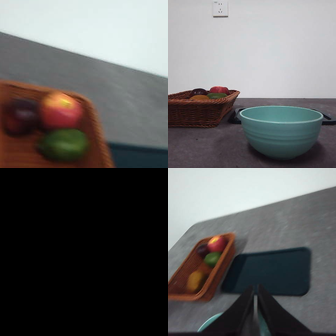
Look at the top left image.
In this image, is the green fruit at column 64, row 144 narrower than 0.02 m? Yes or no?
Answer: no
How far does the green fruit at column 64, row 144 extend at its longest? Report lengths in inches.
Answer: 3 in
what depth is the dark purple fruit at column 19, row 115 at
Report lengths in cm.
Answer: 45 cm
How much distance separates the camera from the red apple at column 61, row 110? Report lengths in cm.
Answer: 47 cm
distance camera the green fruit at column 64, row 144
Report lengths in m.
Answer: 0.45 m
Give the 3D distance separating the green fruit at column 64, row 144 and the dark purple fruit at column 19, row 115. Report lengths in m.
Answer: 0.09 m
